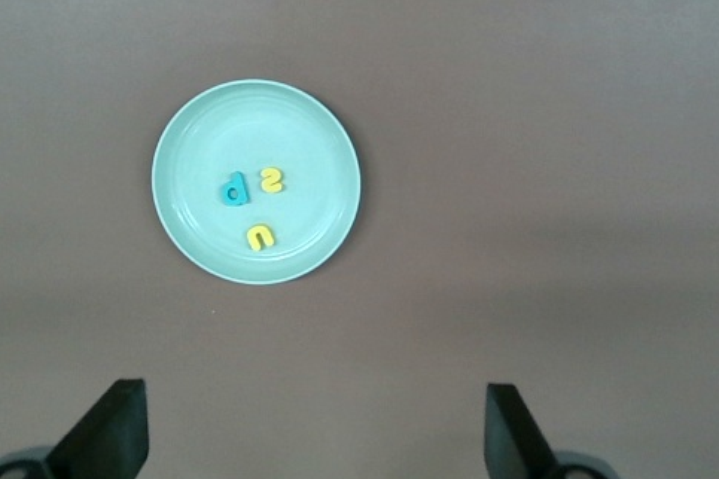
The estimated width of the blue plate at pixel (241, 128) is 199 mm.
